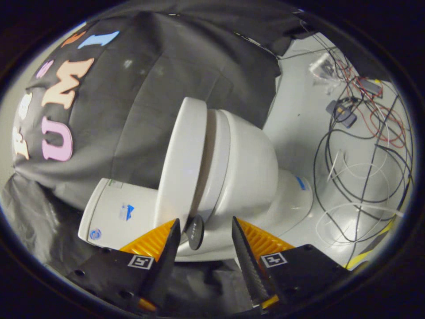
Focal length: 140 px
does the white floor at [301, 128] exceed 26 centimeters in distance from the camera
yes
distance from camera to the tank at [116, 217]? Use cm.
approx. 38.3 centimeters
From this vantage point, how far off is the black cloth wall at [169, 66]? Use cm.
approx. 54.2 centimeters
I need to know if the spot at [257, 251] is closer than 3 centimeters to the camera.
no
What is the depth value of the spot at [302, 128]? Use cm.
approx. 48.0 centimeters
